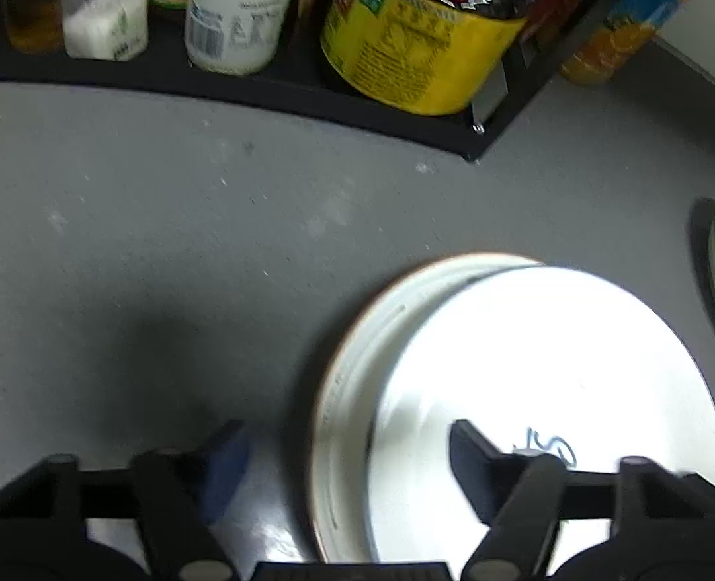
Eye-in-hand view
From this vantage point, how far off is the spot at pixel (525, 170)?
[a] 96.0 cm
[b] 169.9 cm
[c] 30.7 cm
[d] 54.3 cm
c
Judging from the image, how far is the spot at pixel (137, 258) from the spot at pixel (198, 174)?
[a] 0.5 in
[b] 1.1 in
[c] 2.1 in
c
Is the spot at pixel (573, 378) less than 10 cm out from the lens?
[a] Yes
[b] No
b
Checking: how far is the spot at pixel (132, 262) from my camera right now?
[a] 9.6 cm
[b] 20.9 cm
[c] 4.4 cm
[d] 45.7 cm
b
